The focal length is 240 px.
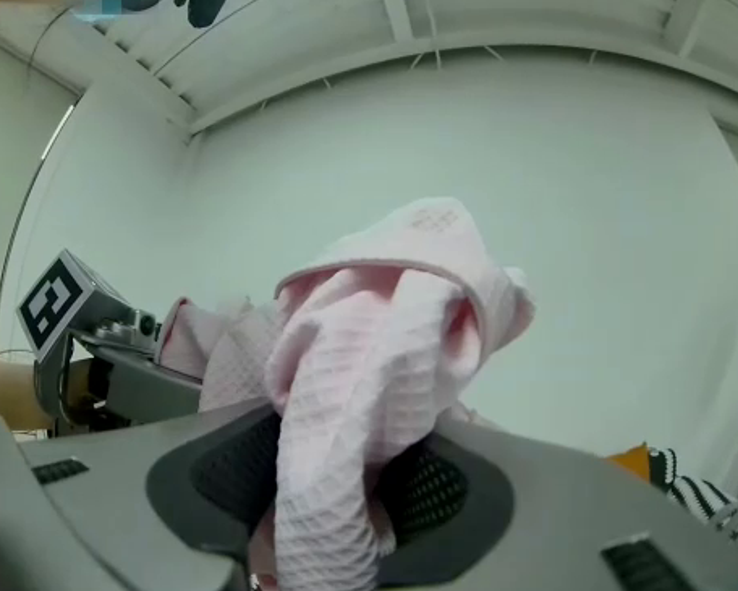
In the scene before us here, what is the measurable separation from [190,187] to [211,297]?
44.53 inches

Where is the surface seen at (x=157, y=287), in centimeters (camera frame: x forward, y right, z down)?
(155.2, -169.3, -3.7)

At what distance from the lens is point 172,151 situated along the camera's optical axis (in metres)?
1.57

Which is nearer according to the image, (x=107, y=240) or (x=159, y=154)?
(x=107, y=240)

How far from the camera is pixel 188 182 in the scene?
167.4cm

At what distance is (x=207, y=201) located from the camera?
5.102 feet

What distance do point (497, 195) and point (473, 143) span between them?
332 mm

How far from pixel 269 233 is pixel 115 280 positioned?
1.32m

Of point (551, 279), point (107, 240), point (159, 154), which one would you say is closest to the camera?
point (551, 279)

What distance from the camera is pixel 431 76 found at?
1.26 m

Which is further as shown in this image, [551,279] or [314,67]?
[314,67]

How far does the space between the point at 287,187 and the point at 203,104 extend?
1486 millimetres

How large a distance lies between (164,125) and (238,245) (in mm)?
1546

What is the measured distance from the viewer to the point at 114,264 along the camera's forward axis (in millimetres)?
1237

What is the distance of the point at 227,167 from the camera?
1572 mm

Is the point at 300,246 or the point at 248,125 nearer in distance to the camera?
the point at 300,246

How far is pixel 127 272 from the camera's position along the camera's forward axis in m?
1.34

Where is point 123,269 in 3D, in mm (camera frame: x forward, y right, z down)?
(1315, -1846, -164)

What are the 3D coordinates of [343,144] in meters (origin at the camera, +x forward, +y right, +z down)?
(1.325, -0.134, -0.914)

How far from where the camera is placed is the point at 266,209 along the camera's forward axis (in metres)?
1.38

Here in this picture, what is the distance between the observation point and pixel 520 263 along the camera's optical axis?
1.01m

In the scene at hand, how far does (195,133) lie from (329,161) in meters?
1.68

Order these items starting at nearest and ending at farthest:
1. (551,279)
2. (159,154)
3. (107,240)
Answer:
(551,279) → (107,240) → (159,154)
